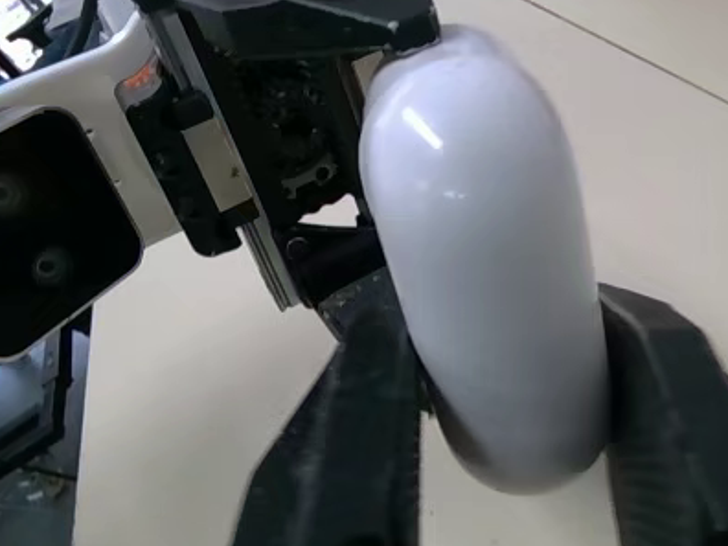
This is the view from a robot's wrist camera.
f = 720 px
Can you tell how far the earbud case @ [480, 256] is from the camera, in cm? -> 6.8 cm.
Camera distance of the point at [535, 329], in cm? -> About 7.0 cm.
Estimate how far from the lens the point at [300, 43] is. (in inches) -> Maybe 3.8 in.
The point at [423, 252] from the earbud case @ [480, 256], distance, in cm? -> They're about 0.6 cm apart.
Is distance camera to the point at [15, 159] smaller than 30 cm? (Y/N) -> Y
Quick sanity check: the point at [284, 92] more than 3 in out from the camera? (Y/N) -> Y
